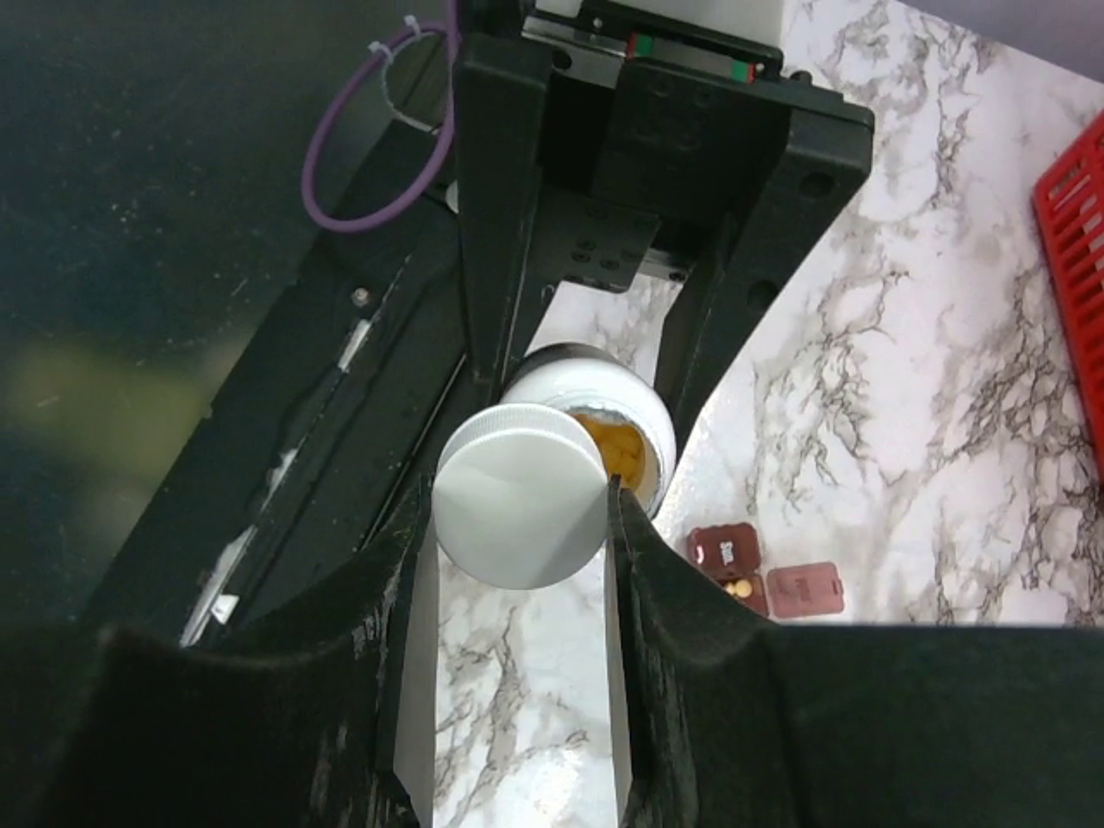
(1) Tell me the width of the white cap located at (520,487) in the real world. (in inches) Leave out the unit.
Solution: 1.4
